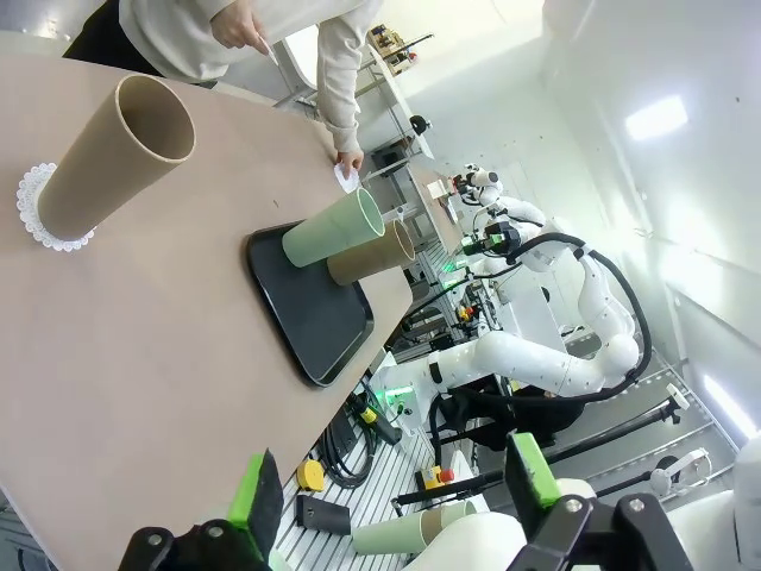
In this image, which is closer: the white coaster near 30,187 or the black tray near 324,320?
white coaster
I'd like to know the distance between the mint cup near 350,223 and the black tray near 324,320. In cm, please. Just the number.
19.0
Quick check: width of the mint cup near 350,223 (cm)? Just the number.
7.0
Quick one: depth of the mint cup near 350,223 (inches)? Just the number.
25.5
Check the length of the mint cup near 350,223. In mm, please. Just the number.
170
